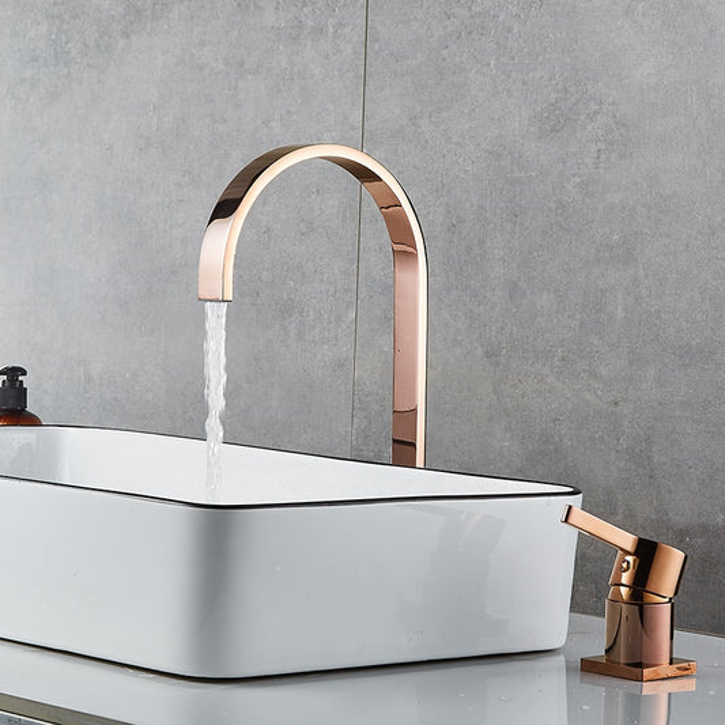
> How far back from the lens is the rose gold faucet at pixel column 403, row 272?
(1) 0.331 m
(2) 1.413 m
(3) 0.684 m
2
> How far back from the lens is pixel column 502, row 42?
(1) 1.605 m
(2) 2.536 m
1
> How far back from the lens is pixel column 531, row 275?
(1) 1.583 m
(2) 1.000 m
1
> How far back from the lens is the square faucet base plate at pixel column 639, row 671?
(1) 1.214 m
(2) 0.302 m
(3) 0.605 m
1
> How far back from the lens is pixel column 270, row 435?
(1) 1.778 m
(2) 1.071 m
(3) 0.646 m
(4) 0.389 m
1
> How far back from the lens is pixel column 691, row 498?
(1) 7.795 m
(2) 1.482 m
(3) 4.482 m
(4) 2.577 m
2
